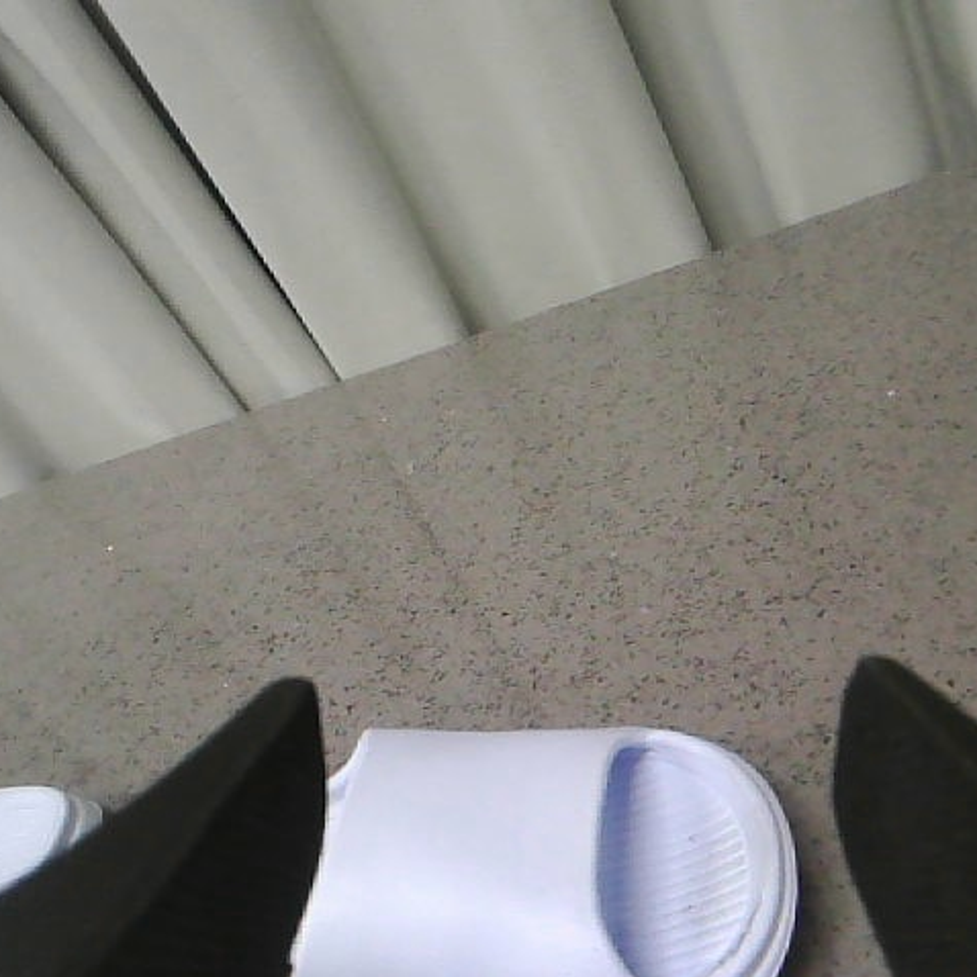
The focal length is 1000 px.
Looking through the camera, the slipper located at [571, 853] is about 268 millimeters away.
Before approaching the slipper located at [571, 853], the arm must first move 2 millimeters to the left and 119 millimeters down.
